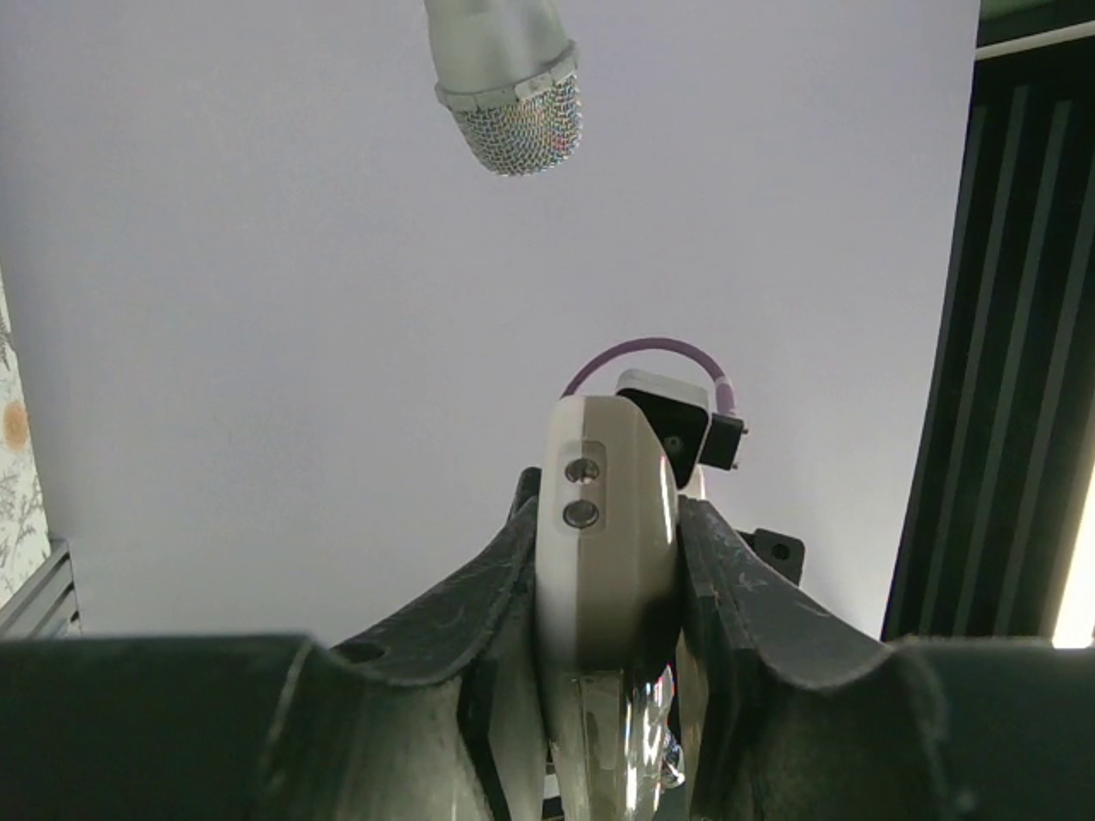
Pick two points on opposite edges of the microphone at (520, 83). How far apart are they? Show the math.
Physical size: about 4.6 cm
Edges: (436, 90), (576, 79)
Size in the image = sqrt((576 - 436)^2 + (90 - 79)^2) = 140 px
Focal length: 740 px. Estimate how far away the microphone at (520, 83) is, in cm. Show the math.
Distance = focal length * physical size / size in the image = 740 * 4.6 / 140 = 24.3 cm
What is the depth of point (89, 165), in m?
0.598
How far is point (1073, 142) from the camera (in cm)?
199.2
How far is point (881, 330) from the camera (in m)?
0.878
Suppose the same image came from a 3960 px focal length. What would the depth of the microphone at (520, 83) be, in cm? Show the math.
Distance = focal length * physical size / size in the image = 3960 * 4.6 / 140 = 130.1 cm
